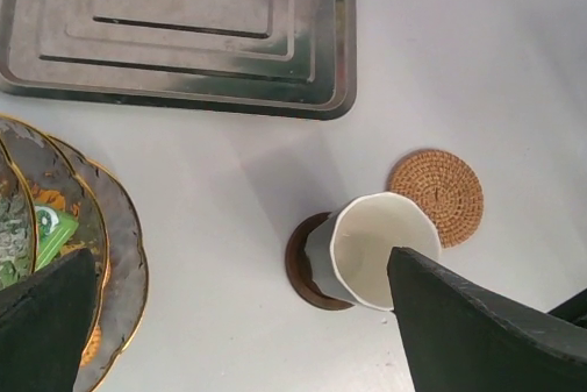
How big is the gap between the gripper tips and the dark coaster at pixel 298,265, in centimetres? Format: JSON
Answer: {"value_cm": 31.3}
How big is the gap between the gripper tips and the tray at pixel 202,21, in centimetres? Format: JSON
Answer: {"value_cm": 39.4}
